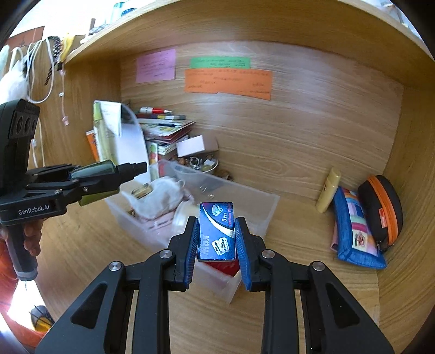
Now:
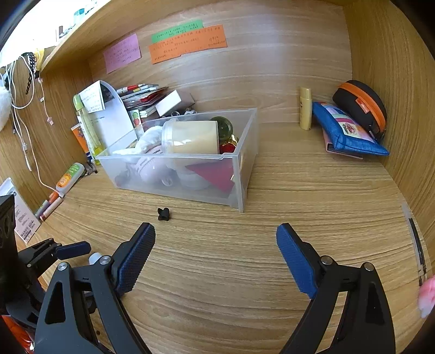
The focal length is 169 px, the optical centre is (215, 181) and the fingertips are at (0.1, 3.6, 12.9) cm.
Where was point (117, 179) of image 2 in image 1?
[120, 218]
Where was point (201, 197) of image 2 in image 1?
[196, 280]
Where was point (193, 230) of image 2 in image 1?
[182, 307]
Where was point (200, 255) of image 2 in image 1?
[183, 331]
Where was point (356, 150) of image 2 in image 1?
[356, 263]
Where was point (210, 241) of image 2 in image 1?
[194, 322]
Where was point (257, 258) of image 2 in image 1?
[228, 346]
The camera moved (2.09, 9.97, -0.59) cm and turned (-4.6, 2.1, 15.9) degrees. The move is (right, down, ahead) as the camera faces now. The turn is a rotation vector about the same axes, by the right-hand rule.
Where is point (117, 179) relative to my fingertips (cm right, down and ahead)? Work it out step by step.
Same point in image 1: (120, 218)
Lens distortion: too large to triangulate
Depth by eye ~ 26.6 cm
Right of the camera ~ -17.5 cm
Down from the camera ~ -0.4 cm
Offset = (right, down, depth) - fingertips = (-17.5, -0.4, 26.6) - (0.1, 3.6, 12.9) = (-17.6, -4.0, 13.7) cm
Is that point where the fingertips would close? no
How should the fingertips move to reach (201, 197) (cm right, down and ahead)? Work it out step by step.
Same point in image 1: (196, 280)
Lens distortion: too large to triangulate
Depth by eye ~ 21.5 cm
Right of the camera = (x - centre x) * depth / focal length = (201 - 215) * 21.5 / 169 = -1.8 cm
Down from the camera = (y - centre y) * depth / focal length = (197 - 181) * 21.5 / 169 = 2.0 cm
Offset = (right, down, depth) - fingertips = (-1.8, 2.0, 21.5) - (0.1, 3.6, 12.9) = (-1.9, -1.6, 8.6) cm
Is that point where the fingertips would close? no
